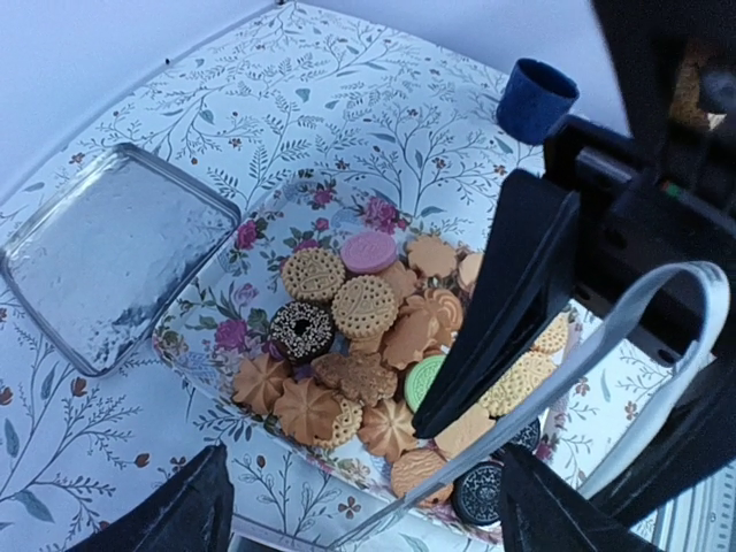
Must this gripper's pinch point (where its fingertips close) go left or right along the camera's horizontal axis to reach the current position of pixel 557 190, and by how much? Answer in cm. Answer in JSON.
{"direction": "right", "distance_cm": 4.8}

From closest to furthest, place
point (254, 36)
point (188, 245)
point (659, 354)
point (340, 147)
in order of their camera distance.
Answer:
point (659, 354), point (188, 245), point (340, 147), point (254, 36)

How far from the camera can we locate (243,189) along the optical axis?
0.343 m

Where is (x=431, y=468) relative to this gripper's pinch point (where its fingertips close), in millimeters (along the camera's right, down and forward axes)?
(43, 77, 136)

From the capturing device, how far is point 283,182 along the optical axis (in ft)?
1.162

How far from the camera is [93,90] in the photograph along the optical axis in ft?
1.221

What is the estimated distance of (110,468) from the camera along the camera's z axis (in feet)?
0.663

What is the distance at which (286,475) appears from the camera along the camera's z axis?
0.226 m

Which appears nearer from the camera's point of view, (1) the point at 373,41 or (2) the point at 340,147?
(2) the point at 340,147

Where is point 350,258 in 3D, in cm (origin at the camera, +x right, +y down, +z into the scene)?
(-1.1, -1.0, 30.2)

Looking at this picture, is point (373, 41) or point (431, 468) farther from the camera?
point (373, 41)

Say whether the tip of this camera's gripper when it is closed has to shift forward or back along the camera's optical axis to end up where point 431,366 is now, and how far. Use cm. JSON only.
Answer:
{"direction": "forward", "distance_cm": 15.4}

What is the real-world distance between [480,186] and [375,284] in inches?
7.57

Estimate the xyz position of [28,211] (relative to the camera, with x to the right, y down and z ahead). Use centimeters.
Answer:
(-33.8, -6.0, 29.0)

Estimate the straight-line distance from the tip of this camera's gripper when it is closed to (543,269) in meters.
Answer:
0.069

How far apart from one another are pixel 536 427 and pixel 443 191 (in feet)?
0.779

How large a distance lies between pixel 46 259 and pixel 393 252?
30.5cm

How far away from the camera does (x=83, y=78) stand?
34.7cm

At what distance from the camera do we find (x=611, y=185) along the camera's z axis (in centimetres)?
9.5

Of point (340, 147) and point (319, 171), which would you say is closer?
point (319, 171)

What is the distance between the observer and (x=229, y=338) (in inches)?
10.47

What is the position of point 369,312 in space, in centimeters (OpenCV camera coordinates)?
(0.3, 2.8, 26.7)

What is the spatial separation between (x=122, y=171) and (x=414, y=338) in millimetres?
315

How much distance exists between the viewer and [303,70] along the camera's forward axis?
465mm

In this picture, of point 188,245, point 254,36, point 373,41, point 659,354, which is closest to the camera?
point 659,354

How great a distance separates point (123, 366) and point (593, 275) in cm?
28.9

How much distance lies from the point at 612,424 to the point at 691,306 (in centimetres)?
26.8
